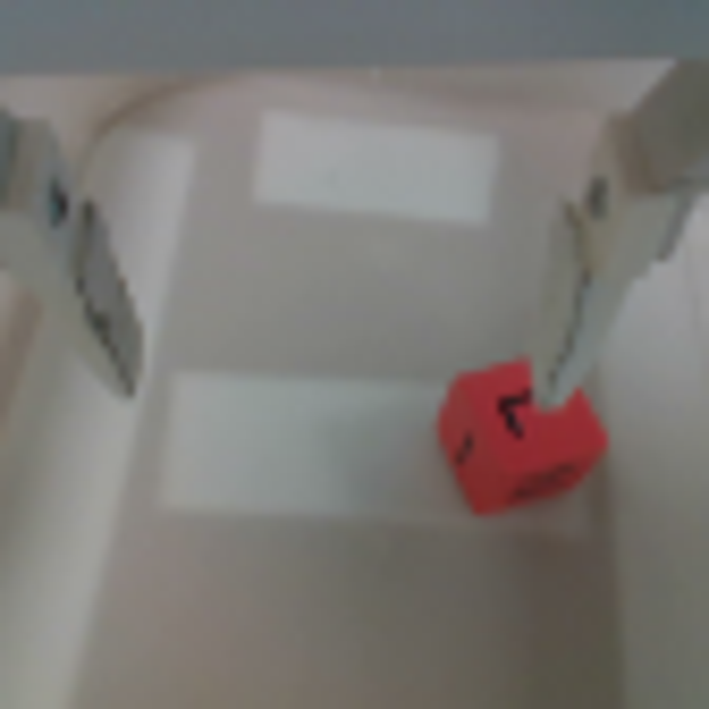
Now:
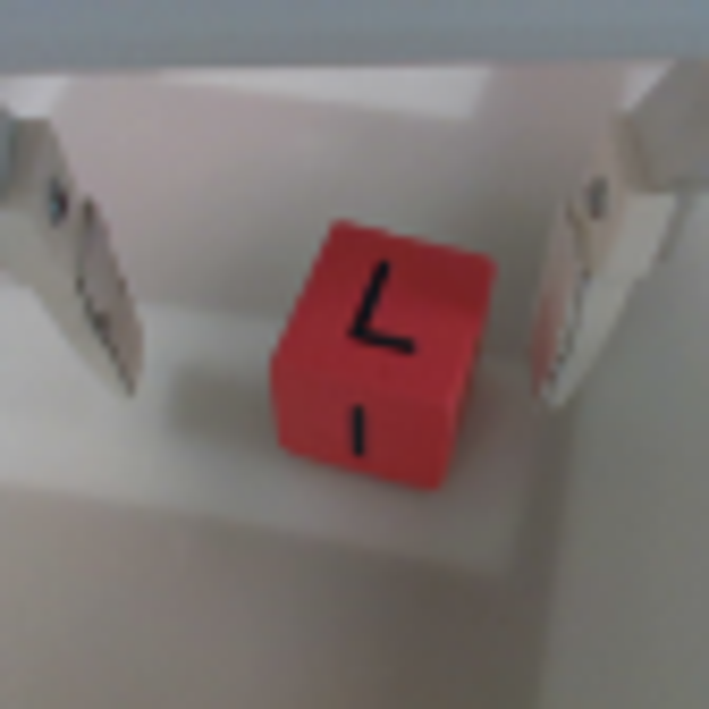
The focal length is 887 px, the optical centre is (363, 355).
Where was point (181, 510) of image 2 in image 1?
[369, 516]
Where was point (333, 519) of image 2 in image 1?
[469, 511]
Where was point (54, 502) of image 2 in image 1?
[283, 519]
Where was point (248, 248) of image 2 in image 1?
[363, 328]
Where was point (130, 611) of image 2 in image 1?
[357, 585]
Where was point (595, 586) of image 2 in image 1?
[636, 535]
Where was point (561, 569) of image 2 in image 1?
[615, 527]
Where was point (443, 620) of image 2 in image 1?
[552, 566]
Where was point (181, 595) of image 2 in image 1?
[386, 570]
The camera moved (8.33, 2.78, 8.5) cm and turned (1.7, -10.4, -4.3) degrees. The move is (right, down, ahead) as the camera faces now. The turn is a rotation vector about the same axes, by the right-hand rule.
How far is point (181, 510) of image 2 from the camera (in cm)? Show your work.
Same point in image 1: (369, 516)
Lens distortion: small
Without the rotation = (369, 516) rotated by (-1.7, 10.4, 4.3) degrees = (519, 552)
Parallax in x = 519 - 181 = 338 px
Pixels from centre = 519 - 363 = 156 px
Depth = (focal length · move right - pixels from centre · move ahead) / parallax = (887 · 8.33 - 156 · 8.5) / 338 = (7388.71 - 1326) / 338 = 6062.71 / 338 = 17.9 cm
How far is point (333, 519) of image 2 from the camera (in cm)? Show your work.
Same point in image 1: (469, 511)
Lens distortion: small
Without the rotation = (469, 511) rotated by (-1.7, 10.4, 4.3) degrees = (625, 559)
Parallax in x = 625 - 333 = 292 px
Pixels from centre = 625 - 363 = 262 px
Depth = (focal length · move right - pixels from centre · move ahead) / parallax = (887 · 8.33 - 262 · 8.5) / 292 = (7388.71 - 2227) / 292 = 5161.71 / 292 = 17.7 cm
